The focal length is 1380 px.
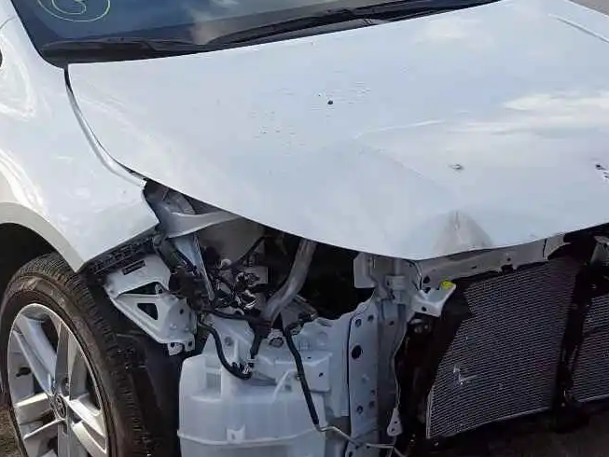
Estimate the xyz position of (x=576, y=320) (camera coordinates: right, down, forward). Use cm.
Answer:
(65, 22, 338)

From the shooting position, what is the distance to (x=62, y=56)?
11.9ft

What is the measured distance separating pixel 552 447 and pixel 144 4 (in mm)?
1686

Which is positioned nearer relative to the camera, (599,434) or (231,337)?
(231,337)

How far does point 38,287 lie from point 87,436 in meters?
0.38

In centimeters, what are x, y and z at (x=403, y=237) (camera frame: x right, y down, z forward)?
(21, 2, 297)

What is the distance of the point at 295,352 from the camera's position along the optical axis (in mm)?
3102

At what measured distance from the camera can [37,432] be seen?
3622 millimetres

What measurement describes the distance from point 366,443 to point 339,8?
141cm

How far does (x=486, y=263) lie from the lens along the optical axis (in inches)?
126

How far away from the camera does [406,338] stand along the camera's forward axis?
10.3 feet

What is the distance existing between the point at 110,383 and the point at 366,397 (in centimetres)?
59

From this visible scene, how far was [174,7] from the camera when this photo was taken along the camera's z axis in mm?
3910

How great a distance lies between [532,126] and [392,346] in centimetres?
65

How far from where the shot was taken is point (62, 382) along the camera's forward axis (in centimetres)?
348

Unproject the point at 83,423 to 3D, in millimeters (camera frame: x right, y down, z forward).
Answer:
(-544, 479, 3415)

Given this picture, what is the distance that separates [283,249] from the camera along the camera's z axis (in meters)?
3.23

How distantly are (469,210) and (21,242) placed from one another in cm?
121

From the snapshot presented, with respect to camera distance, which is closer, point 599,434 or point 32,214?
point 32,214

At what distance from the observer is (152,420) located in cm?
318
